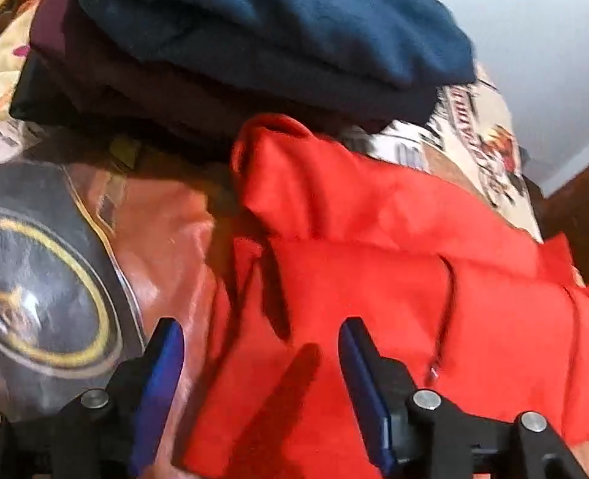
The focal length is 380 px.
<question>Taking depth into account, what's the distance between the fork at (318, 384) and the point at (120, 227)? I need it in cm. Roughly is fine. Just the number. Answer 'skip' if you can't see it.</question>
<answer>skip</answer>
